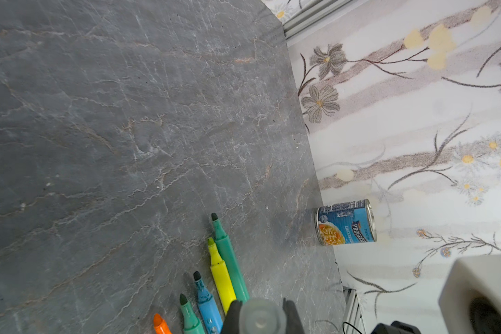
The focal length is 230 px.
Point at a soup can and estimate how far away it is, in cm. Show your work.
Pixel: (344, 221)
Opposite edges: (316, 229), (373, 219)
Apparent size = sqrt((373 - 316)^2 + (229 - 219)^2) = 58 px
True size ≈ 11.6 cm
Distance = focal length * true size / apparent size = 230 * 11.6 / 58 = 46.0 cm
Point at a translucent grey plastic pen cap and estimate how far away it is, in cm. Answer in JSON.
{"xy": [261, 323], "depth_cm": 7.1}
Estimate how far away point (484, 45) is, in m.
0.480
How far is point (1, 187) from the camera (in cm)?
12.2
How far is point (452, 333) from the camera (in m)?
0.084
